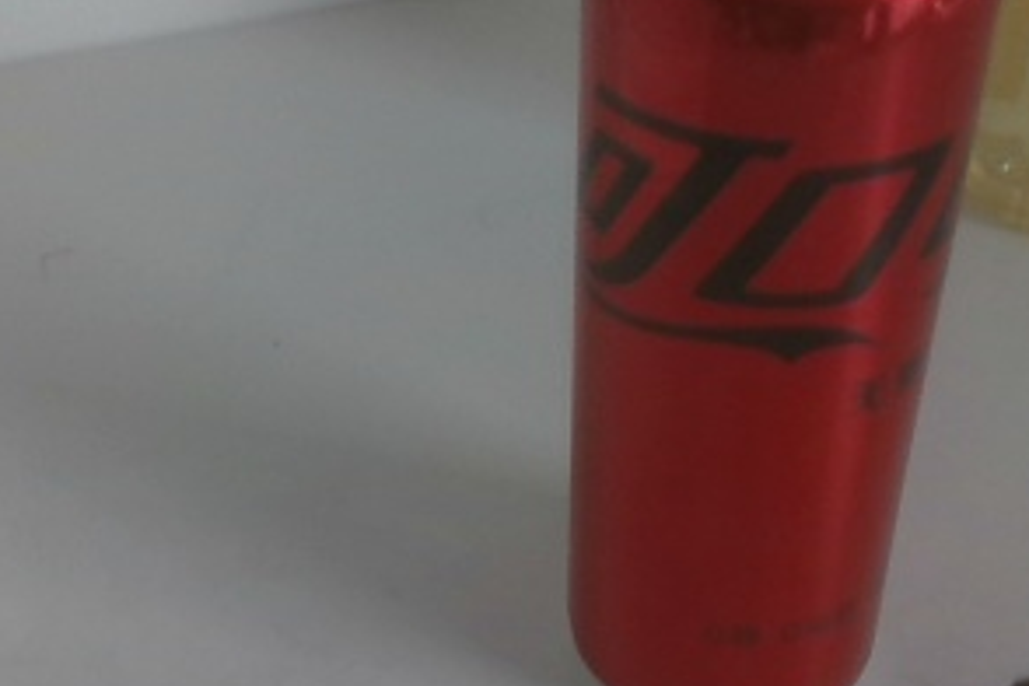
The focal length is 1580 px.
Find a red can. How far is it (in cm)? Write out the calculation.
Location: (771, 253)
Edge pixels: (580, 246), (946, 269)
Size in pixels = sqrt((946 - 580)^2 + (269 - 246)^2) = 367 px
Actual size ≈ 5.1 cm
Depth = focal length * actual size / size in pixels = 1580 * 5.1 / 367 = 22.0 cm
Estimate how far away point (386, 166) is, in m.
0.452
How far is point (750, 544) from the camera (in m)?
0.244
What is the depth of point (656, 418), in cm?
23.3
